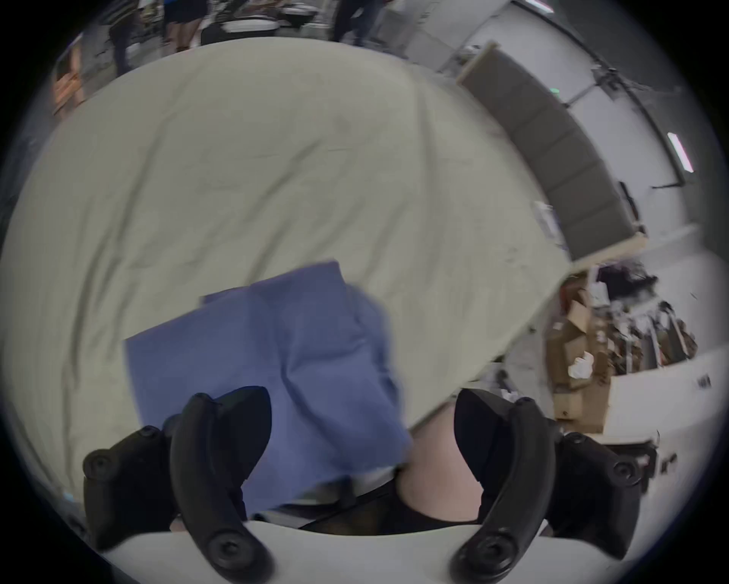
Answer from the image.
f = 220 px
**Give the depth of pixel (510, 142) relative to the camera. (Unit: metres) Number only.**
0.671

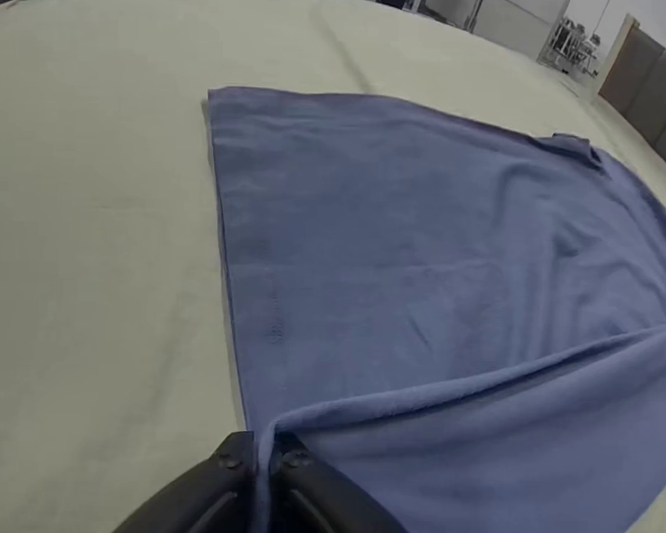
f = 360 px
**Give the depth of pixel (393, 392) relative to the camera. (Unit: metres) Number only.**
0.149

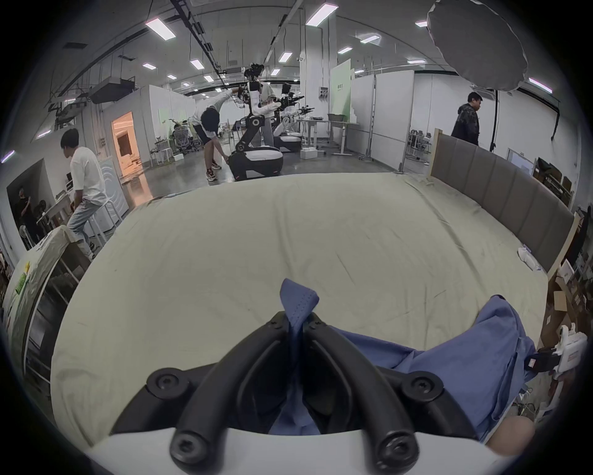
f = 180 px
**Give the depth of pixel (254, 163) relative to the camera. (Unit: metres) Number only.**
2.005

